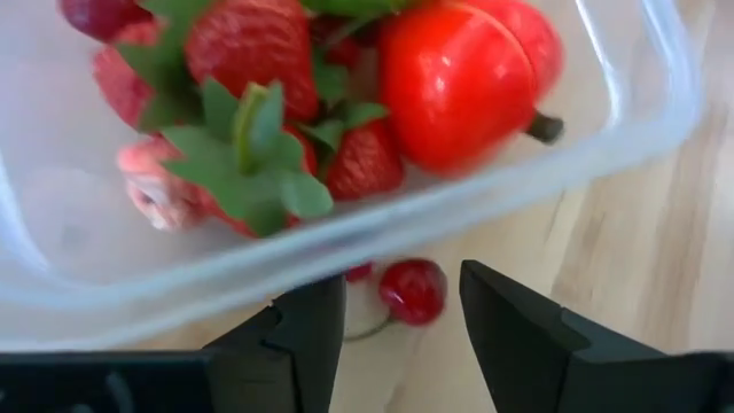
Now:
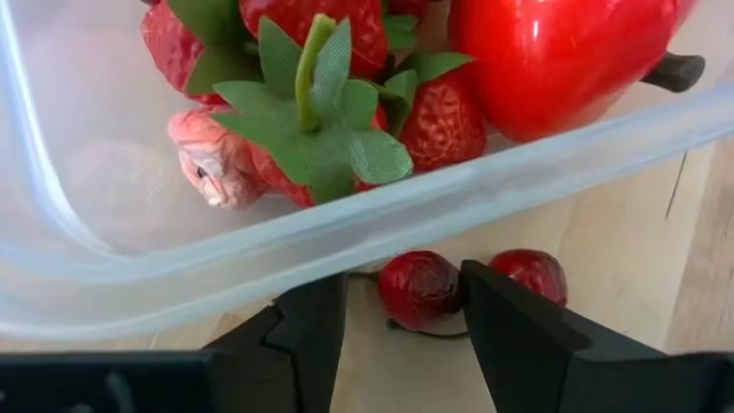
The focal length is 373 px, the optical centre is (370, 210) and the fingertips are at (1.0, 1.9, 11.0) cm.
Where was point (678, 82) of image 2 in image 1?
[547, 138]
